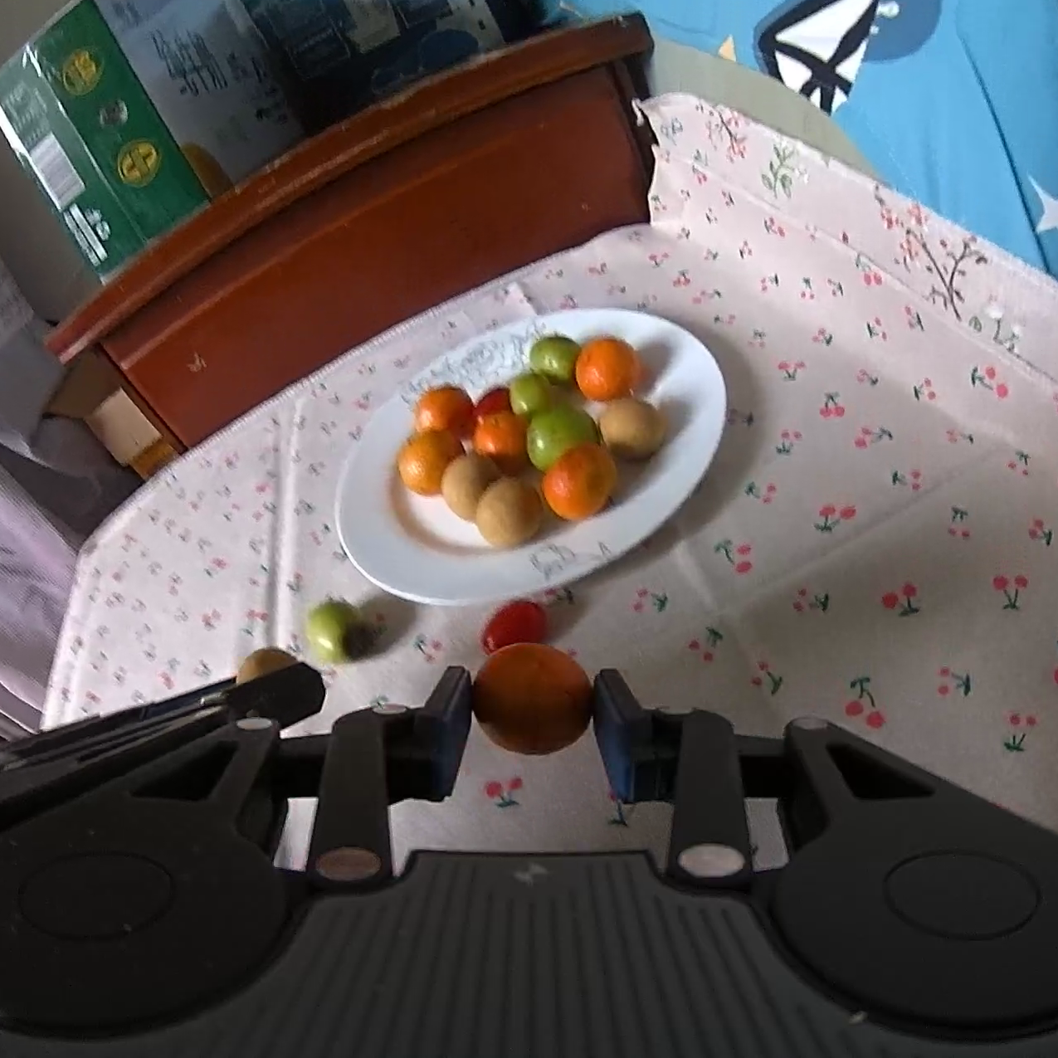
Q: Assuming the orange @ (529, 692) stays put, should the big blue cushion @ (967, 93) be carried down or up in the picture to reach it?
A: down
Q: Compared to the green fruit @ (567, 426), is the big blue cushion @ (967, 93) more to the left or to the right in this photo?
A: right
Q: If someone dragged the green fruit @ (567, 426) to the big blue cushion @ (967, 93), would that drag bring the object closer to the camera or farther from it?
A: closer
Q: With the big blue cushion @ (967, 93) as the goal, is the required motion of the brown fruit @ (511, 509) to the left or to the right in the image?
A: right
Q: hey, quick one: if someone slid the brown fruit @ (511, 509) over to the orange @ (529, 692), would it be getting closer to the camera or farther from it?
A: closer
Q: Is the brown fruit @ (511, 509) narrow enough for the robot's fingers, which open to 0.5 inches? Answer yes or no.
A: no
Q: left or right: which way does the big blue cushion @ (967, 93) go to reach the orange @ (529, 692)?
A: left
Q: In the photo, compared with the brown fruit @ (511, 509), is the orange @ (529, 692) down or up?
A: down
